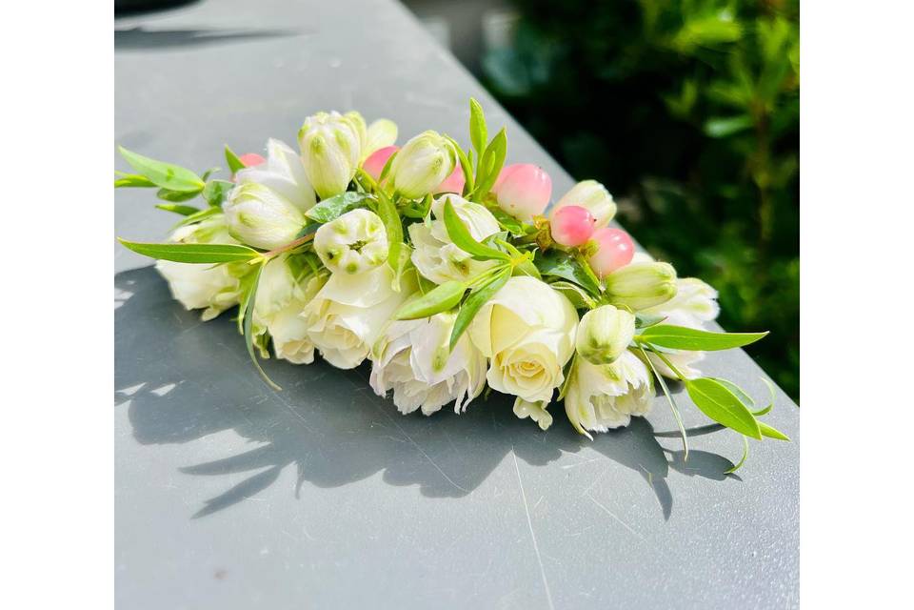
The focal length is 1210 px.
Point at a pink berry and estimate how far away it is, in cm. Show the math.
Pixel: (523, 191)
Opposite edges: (492, 188), (551, 193)
Size in the image = √((551 - 492)² + (193 - 188)²) = 59 px
Physical size ≈ 1.4 cm
Depth = focal length × physical size / size in the image = 1210 × 1.4 / 59 = 28.7 cm
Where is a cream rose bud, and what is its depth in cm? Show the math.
Pixel: (526, 337)
Opposite edges: (524, 275), (527, 400)
Size in the image = √((527 - 524)² + (400 - 275)²) = 125 px
Physical size ≈ 2.8 cm
Depth = focal length × physical size / size in the image = 1210 × 2.8 / 125 = 27.1 cm
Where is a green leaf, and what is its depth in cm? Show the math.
Pixel: (192, 252)
Opposite edges: (118, 240), (259, 254)
Size in the image = √((259 - 118)² + (254 - 240)²) = 142 px
Physical size ≈ 3.2 cm
Depth = focal length × physical size / size in the image = 1210 × 3.2 / 142 = 27.3 cm
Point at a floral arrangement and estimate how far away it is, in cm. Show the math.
Pixel: (443, 276)
Opposite edges: (119, 181), (771, 400)
Size in the image = √((771 - 119)² + (400 - 181)²) = 688 px
Physical size ≈ 15.8 cm
Depth = focal length × physical size / size in the image = 1210 × 15.8 / 688 = 27.8 cm
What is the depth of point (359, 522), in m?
0.26
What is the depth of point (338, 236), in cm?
26.8
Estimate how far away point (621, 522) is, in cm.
26.8
